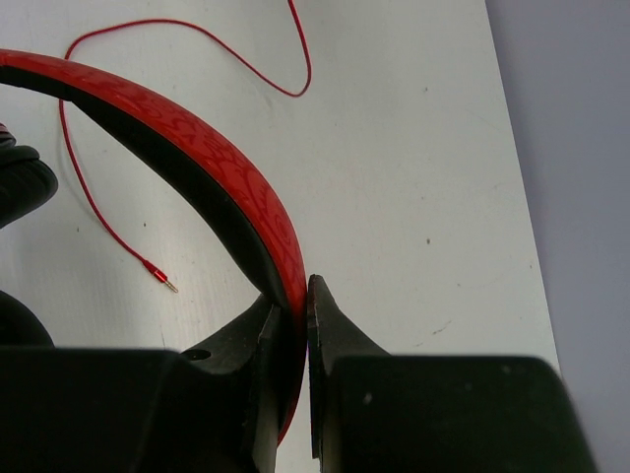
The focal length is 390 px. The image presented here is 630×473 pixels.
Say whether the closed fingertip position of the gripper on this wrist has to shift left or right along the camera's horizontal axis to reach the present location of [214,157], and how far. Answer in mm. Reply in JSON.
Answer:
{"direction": "left", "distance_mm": 21}

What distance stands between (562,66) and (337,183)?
380 millimetres

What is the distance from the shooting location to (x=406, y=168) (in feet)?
1.594

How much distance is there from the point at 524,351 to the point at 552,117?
0.340 meters

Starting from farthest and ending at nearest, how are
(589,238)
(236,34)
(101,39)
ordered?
(589,238), (236,34), (101,39)

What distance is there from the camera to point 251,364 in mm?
74

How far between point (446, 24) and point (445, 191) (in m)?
0.253

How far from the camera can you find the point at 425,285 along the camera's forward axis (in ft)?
1.572

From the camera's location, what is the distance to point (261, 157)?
397 mm

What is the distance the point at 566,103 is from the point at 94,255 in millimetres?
613

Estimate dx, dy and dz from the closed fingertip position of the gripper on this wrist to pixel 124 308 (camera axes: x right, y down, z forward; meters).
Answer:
(-0.155, 0.040, 0.174)

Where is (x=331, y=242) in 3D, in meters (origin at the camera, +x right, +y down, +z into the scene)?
(0.017, 0.001, 0.423)

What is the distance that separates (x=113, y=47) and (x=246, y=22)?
0.139 m

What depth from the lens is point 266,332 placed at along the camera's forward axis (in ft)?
0.313

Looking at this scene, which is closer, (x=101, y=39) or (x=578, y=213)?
(x=101, y=39)

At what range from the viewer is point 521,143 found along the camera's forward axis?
1.961 feet

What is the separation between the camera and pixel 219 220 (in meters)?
0.104

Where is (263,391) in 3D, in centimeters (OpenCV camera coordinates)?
(-1.1, 3.2, 8.3)

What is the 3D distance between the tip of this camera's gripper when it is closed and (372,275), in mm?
304

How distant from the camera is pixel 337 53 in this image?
18.01 inches

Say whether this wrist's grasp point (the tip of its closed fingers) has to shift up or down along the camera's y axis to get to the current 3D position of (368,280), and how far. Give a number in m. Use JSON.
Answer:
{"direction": "down", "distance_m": 0.027}

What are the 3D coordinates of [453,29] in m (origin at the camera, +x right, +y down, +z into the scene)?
(0.202, -0.312, 0.560)

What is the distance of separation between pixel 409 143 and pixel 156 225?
12.76 inches

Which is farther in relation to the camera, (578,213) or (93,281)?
(578,213)

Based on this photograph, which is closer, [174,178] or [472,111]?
[174,178]

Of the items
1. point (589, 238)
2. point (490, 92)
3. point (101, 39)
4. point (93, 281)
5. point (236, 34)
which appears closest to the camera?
point (93, 281)

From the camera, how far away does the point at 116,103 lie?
0.315 feet
